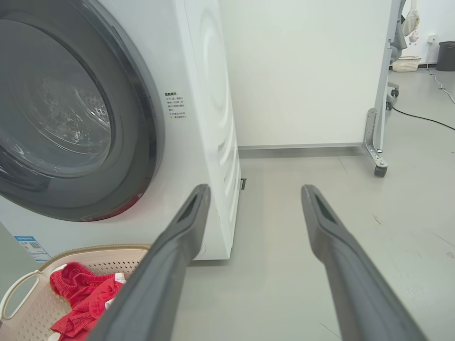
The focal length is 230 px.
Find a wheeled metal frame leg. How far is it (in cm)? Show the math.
Position in the image: (371, 115)
Edge pixels: (367, 116), (378, 176)
Size in pixels = √((378 - 367)² + (176 - 116)²) = 61 px
Actual size ≈ 24.9 cm
Depth = focal length · actual size / size in pixels = 230 · 24.9 / 61 = 93.9 cm
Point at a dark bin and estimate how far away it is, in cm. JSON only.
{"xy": [451, 48], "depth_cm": 225.7}
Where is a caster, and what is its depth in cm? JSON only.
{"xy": [380, 171], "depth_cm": 89.8}
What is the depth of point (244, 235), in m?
0.717
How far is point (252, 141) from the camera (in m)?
1.069
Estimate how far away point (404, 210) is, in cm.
74.9
